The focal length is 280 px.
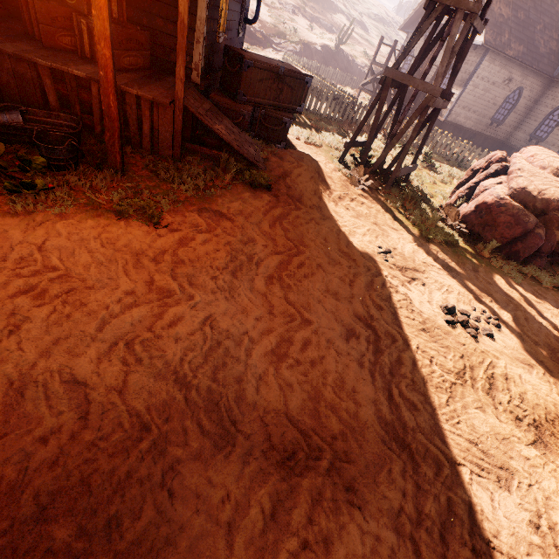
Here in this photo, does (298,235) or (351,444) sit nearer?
(351,444)

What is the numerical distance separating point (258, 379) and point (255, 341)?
42cm

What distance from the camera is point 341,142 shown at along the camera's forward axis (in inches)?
431

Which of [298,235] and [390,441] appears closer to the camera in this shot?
[390,441]

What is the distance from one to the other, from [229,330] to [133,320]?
0.93 m

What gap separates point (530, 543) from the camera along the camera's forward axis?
2.31m

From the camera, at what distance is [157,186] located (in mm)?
4551

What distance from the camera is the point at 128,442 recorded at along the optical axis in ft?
6.66

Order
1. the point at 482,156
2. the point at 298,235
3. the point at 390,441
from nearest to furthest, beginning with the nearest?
the point at 390,441 → the point at 298,235 → the point at 482,156

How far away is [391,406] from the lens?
2893mm

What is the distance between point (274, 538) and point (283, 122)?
7.91m

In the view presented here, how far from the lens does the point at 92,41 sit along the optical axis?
468 centimetres

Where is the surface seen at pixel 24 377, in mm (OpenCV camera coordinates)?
(-1942, 747, 2125)

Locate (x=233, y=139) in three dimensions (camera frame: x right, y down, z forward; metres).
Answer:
(-0.91, -2.79, 5.56)

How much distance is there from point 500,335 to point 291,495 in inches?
163

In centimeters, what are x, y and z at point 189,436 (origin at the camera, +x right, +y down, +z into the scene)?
(-69, 121, 216)

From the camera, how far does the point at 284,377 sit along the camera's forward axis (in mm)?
2756

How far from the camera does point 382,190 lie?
7617mm

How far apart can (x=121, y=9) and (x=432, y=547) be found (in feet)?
26.4

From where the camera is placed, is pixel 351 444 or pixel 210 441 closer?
pixel 210 441

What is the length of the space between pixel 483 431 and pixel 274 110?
757 cm

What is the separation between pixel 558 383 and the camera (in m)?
3.93

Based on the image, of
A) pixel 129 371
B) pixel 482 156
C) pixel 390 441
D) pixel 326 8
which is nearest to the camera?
pixel 129 371
